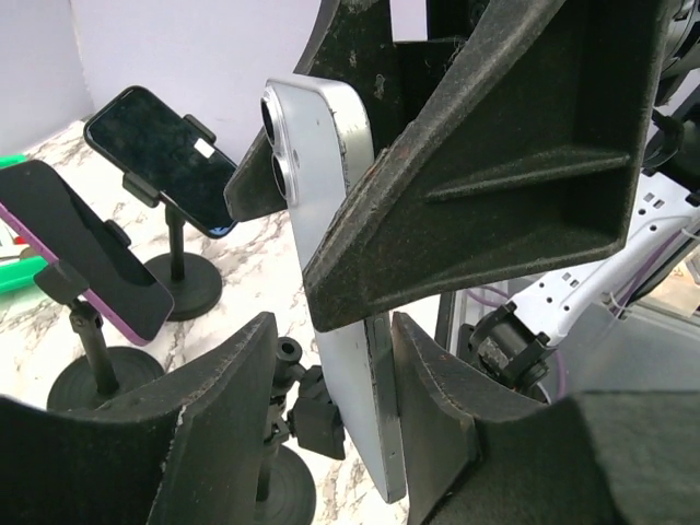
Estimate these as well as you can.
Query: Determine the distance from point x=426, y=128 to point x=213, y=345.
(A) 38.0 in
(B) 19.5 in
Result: B
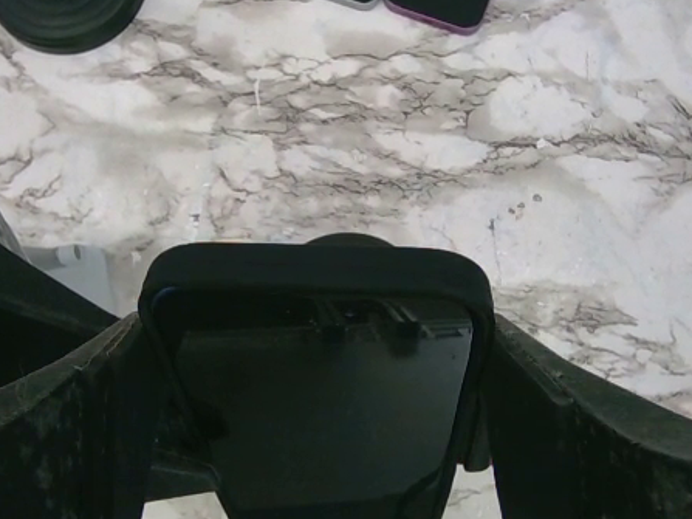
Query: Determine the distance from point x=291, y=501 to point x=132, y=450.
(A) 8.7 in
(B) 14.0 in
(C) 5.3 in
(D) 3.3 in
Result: D
